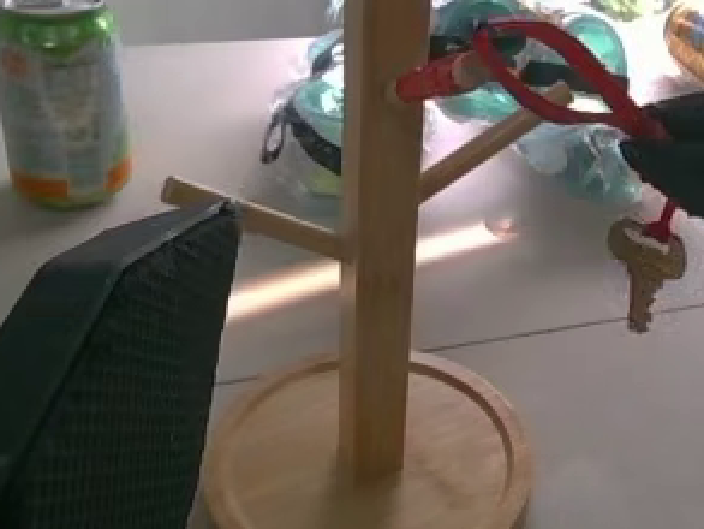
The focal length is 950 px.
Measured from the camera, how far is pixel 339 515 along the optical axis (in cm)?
33.1

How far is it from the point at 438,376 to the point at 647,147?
7.35 inches

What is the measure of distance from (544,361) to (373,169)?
0.547 feet

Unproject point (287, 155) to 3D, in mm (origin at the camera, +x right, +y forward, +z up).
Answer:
(-35, 548, 63)

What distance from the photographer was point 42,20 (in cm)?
47.9

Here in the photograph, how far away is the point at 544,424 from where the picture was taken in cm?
37.8

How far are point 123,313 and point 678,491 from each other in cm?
31.2

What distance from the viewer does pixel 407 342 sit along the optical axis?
0.33 metres

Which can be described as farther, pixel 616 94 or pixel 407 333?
pixel 407 333

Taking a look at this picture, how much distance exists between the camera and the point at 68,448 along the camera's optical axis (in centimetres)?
6.8

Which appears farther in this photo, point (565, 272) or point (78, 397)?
point (565, 272)

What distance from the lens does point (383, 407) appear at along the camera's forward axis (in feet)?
1.11

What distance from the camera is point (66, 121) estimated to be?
499 millimetres

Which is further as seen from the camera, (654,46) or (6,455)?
(654,46)

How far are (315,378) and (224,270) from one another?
0.30m

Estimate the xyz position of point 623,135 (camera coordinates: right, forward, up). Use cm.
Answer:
(6.6, 22.4, 3.1)

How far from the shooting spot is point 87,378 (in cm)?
7.0

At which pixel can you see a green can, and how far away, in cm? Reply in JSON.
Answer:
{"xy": [58, 94], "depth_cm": 49.3}
